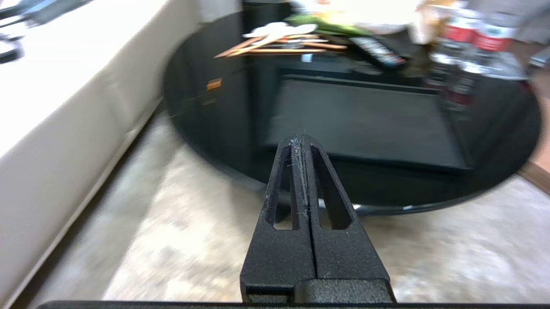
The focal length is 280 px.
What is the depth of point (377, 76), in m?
0.715
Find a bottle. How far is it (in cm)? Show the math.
Position in the image: (497, 30)
Endpoints: (476, 34), (502, 51)
Apparent span = sqrt((502 - 476)^2 + (51 - 34)^2) = 31 px
Actual span ≈ 7.1 cm
Depth = focal length * actual span / apparent span = 280 * 7.1 / 31 = 64.1 cm
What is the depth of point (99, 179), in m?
0.885
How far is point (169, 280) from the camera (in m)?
0.793
